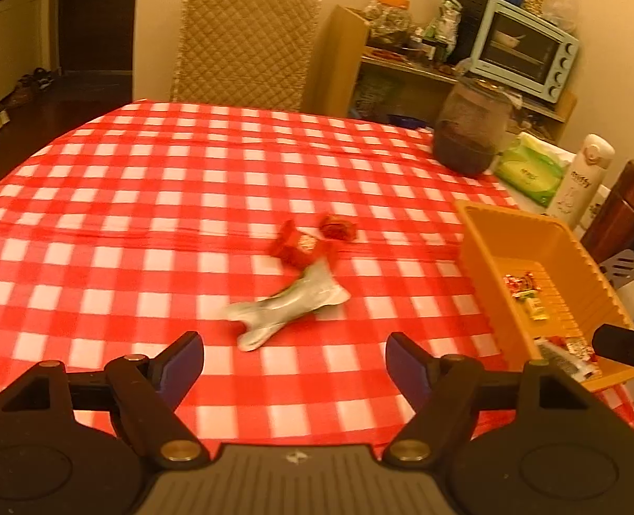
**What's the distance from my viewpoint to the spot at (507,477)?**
Approximately 2.0 inches.

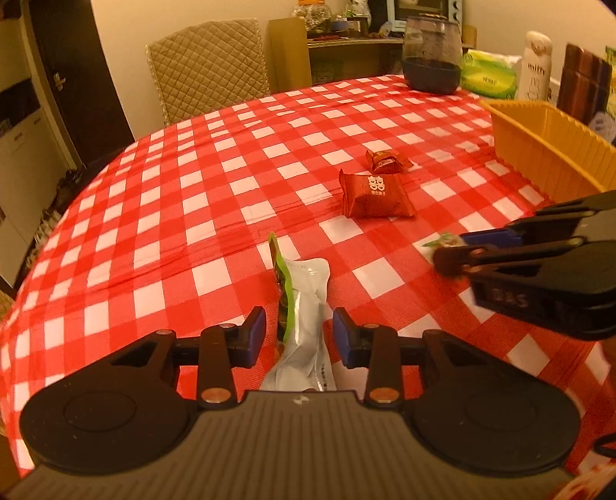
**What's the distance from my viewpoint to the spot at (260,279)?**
Approximately 8.1 inches.

